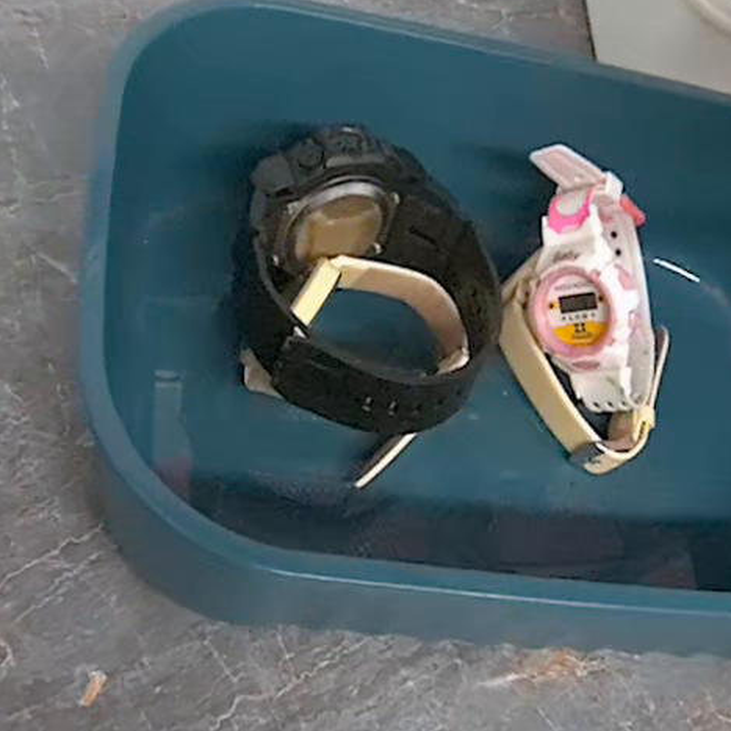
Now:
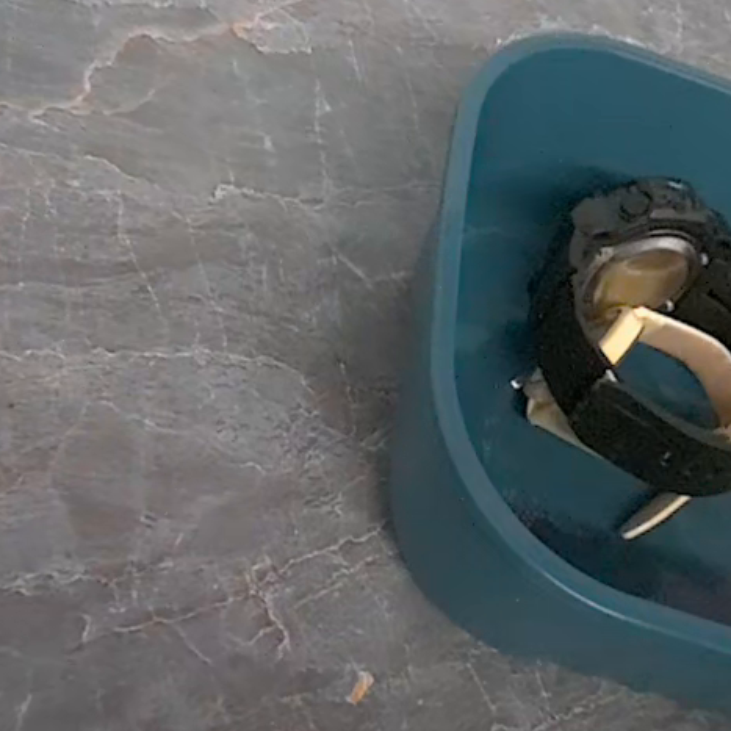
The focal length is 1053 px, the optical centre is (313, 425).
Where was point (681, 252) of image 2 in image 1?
[371, 196]
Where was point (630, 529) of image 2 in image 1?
[360, 476]
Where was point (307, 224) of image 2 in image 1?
[2, 227]
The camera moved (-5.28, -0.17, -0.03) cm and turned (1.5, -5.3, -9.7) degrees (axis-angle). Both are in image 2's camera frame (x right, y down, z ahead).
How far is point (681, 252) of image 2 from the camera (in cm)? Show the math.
In image 1: (371, 196)
Lens distortion: small, but non-square pixels can throw off triangulation
Estimated depth ≈ 30.5 cm
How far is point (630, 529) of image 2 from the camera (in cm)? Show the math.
In image 1: (360, 476)
Lens distortion: small
With the camera's turn undone = (360, 476) rotated by (-1.5, 5.3, 9.7) degrees = (446, 520)
Parallax in x = 446 - 630 = -184 px
Pixels from centre = 446 - 313 = 133 px
Depth = (focal length × move right - pixels from centre × move ahead) / parallax = (1053 × (-5.28) - 133 × (-0.03)) / (-184) = (-5559.84 - (-3.99)) / (-184) = -5555.85 / (-184) = 30.2 cm
